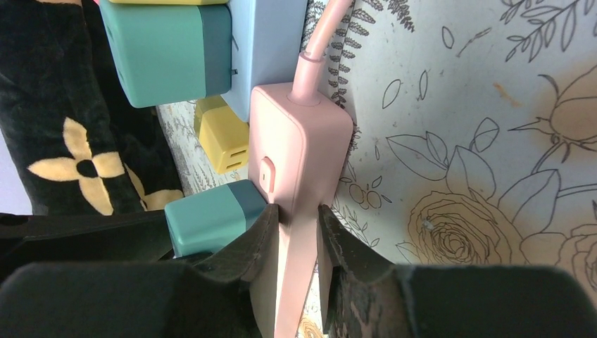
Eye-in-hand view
If a cord tied at the lens exactly reached the yellow plug at <222, 129>, would it be too short for the pink power strip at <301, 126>?
Answer: No
If this scene were split into depth-ordered layers for compositing, would the layer for the yellow plug at <222, 129> sit above the layer for the pink power strip?
Answer: No
